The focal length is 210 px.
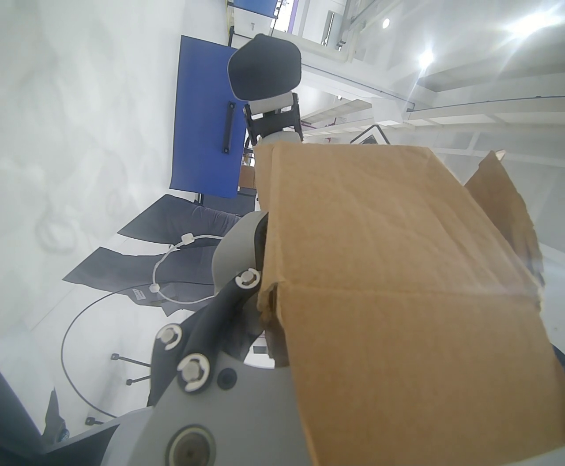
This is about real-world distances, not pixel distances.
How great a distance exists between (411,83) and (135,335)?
702.2 cm

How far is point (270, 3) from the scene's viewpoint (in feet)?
12.333

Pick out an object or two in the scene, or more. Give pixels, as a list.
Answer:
- carton [397,273]

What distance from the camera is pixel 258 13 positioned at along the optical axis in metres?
3.960

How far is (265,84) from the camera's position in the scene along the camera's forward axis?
0.168 meters

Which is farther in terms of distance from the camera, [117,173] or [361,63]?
[361,63]

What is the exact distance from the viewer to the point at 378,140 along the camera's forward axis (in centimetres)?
21.2

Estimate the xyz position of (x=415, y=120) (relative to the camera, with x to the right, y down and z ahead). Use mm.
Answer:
(3420, -2741, 4967)

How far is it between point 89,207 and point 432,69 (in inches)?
265.69

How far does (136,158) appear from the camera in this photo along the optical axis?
13.53 inches

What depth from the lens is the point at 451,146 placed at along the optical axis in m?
4.694

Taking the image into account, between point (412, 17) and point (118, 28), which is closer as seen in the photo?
point (118, 28)

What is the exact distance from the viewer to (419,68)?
4.481 meters

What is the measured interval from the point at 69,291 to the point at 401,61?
6942 millimetres

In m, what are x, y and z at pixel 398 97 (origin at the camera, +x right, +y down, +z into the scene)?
(3.058, -3.350, 5.033)

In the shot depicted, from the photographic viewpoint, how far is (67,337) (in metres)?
1.154

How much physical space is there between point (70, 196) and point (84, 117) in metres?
0.085

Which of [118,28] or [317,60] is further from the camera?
[317,60]
